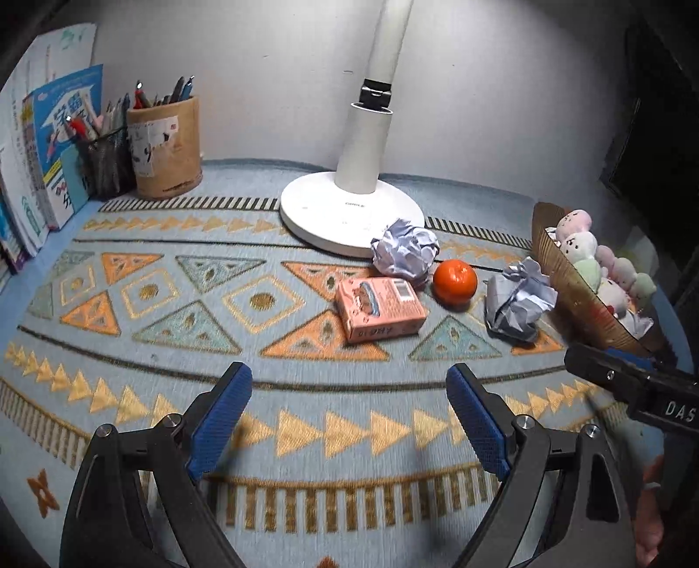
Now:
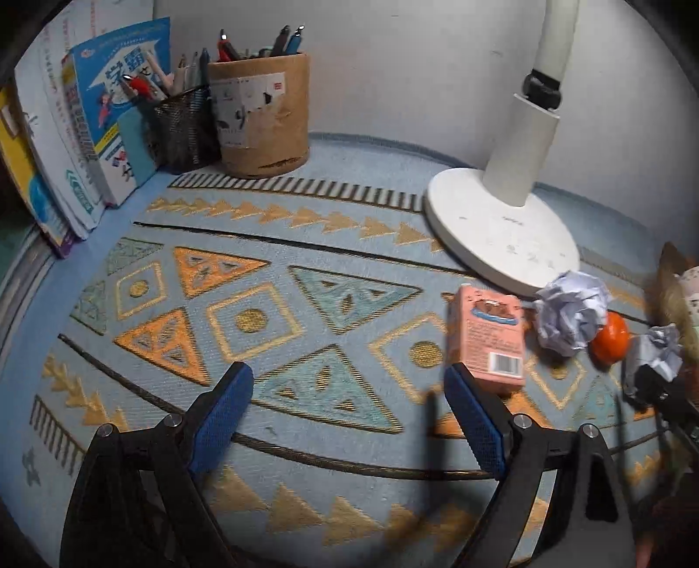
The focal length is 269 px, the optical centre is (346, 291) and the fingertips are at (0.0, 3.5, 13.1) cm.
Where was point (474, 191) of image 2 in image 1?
[323, 187]
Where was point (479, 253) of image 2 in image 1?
[311, 230]
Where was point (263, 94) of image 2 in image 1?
[163, 134]
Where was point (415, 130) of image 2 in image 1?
[287, 148]
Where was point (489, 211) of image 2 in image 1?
[333, 200]
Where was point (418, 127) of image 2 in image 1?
[289, 146]
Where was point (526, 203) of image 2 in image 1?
[375, 190]
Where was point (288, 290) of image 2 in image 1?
[173, 271]
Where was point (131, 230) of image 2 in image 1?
[70, 245]
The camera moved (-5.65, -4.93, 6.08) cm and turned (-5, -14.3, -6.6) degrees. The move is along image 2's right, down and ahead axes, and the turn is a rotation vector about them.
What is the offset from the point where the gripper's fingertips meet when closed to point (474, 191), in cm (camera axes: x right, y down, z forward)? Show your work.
Same point in image 1: (323, 187)
Lens distortion: too large to triangulate
Depth by eye ≈ 21.6 cm
Right of the camera ≈ 11.8 cm
Down from the camera ≈ -9.3 cm
From the fingertips = (right, down, depth) - fingertips = (11.8, -9.3, 21.6) - (0.0, 3.5, 13.1) = (11.8, -12.8, 8.5) cm
Between the fingers? no
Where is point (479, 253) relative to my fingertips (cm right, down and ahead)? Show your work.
Same point in image 1: (311, 230)
Lens distortion: too large to triangulate
Depth by eye ≈ 16.8 cm
Right of the camera ≈ 9.2 cm
Down from the camera ≈ -2.7 cm
From the fingertips = (right, down, depth) - fingertips = (9.2, -2.7, 16.8) - (0.0, 3.5, 13.1) = (9.2, -6.2, 3.7) cm
Between the fingers? no
